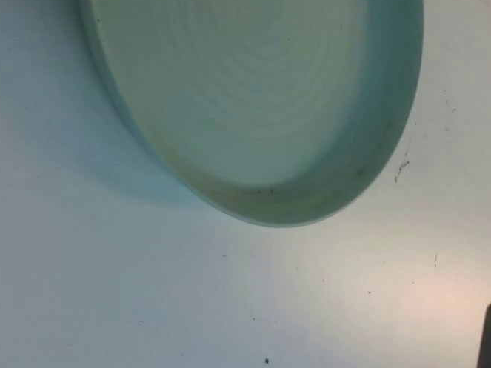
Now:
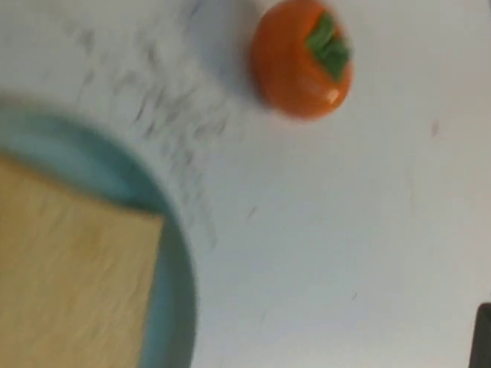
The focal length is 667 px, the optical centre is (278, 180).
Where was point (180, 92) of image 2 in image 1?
out of view
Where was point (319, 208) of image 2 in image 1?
out of view
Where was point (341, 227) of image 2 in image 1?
out of view
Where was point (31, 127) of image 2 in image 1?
out of view
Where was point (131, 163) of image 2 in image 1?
out of view
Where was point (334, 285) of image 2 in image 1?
out of view
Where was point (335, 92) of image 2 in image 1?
out of view
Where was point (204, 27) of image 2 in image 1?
out of view
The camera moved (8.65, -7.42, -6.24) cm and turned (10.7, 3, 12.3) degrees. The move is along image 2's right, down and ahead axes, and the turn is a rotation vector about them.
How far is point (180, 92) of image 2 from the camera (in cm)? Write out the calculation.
Match in image 1: out of view, so can't triangulate
Depth ≈ 45.4 cm
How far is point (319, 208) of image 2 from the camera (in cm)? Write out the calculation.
Match in image 1: out of view, so can't triangulate
Depth ≈ 54.4 cm
